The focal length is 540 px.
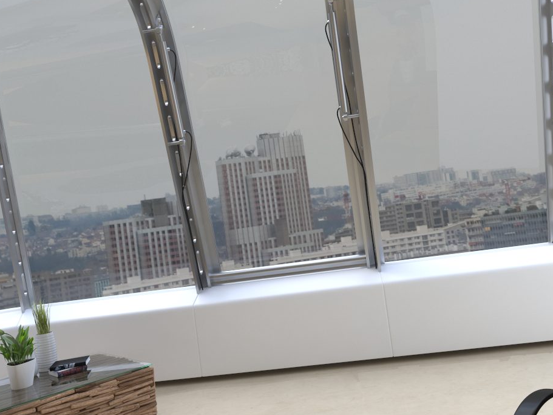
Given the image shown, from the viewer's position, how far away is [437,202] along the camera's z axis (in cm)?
455

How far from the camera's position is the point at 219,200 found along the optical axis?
15.5 ft

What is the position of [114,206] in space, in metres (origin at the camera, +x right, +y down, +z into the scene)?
(-1.44, -0.01, 4.80)

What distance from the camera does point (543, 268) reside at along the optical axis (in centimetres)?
407

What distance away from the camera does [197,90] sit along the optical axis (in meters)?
4.47

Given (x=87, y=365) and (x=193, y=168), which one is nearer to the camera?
(x=87, y=365)

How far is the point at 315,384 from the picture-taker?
3.96m

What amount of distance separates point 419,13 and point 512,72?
87 cm

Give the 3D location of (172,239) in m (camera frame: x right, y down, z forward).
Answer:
(-0.93, 0.28, 4.84)

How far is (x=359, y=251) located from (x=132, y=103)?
91.1 inches

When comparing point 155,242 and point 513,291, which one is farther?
point 155,242

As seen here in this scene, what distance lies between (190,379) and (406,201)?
93.2 inches

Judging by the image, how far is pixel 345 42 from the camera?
4236 mm

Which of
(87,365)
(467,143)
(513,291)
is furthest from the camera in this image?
(467,143)

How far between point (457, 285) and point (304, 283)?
1.21 metres

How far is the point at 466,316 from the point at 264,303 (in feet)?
5.15

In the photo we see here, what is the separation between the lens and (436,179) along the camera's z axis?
4.50 m

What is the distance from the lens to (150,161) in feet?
15.3

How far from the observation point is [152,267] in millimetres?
4933

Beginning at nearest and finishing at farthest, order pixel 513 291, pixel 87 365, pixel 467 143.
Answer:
pixel 87 365 → pixel 513 291 → pixel 467 143

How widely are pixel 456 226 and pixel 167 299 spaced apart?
8.35 feet

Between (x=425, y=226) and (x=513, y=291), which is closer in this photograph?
(x=513, y=291)

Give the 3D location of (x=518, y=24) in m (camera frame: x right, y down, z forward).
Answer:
(1.87, -1.42, 4.13)
